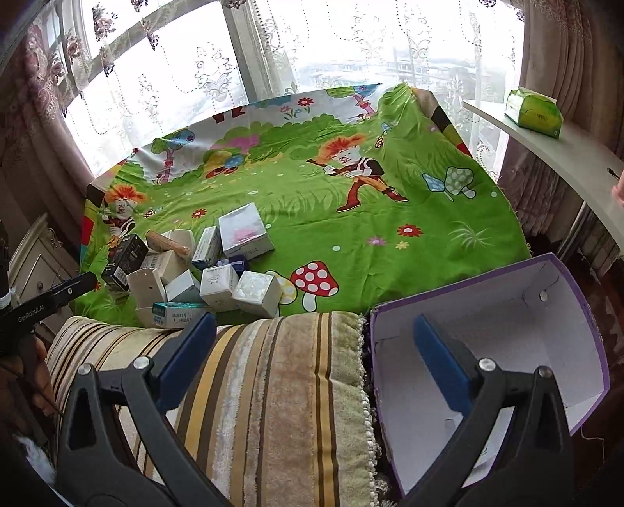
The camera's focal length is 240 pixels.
(1) Is the point at (343, 191) at a shallower depth than the point at (204, 298)?
1) No
2) Yes
Solution: 1
(2) Is the point at (438, 283) at a shallower depth than the point at (402, 208)?
1) Yes
2) No
Solution: 1
(3) Is the point at (256, 42) at a shallower depth than the point at (372, 290)?
1) Yes
2) No
Solution: 2
(4) What's the 3D distance the point at (402, 208) to the point at (343, 191)?
1) 25 mm
2) 110 mm
3) 53 mm
4) 12 mm
Solution: 2
(5) Tell me the distance between the camera and the point at (350, 309).
1) 160 mm
2) 257 mm
Solution: 2
